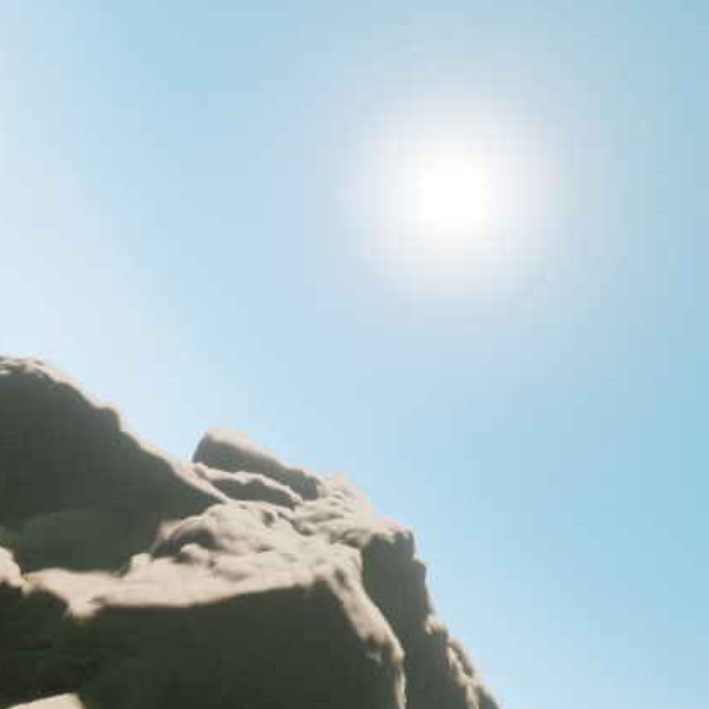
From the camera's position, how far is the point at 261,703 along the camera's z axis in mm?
35430

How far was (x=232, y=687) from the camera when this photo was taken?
3624 centimetres

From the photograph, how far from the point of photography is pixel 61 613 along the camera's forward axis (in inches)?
1362

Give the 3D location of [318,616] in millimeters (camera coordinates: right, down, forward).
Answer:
(-2167, 18474, 40227)

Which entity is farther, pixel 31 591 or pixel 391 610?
pixel 391 610

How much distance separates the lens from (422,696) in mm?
55878

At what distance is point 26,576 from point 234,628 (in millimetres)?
12875

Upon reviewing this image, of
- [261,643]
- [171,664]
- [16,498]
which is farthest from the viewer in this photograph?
[16,498]

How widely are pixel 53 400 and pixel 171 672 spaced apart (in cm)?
2783

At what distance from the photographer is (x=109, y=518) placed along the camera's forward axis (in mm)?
45730

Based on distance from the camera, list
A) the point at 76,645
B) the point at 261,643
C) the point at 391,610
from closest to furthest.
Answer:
the point at 76,645, the point at 261,643, the point at 391,610

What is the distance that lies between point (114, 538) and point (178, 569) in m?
7.03

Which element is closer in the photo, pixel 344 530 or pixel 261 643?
pixel 261 643

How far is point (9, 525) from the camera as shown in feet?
156

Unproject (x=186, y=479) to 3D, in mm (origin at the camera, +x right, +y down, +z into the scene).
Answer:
(-14359, 10839, 50637)

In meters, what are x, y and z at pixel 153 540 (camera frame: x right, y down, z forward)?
(-14.82, 13.87, 43.88)

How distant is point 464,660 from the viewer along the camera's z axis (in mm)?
65349

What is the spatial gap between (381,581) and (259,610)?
17116mm

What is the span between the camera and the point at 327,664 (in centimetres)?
3847

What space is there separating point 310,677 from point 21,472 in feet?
95.4

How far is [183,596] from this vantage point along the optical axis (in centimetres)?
3673

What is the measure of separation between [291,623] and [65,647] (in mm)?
13507

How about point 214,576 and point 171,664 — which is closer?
point 171,664
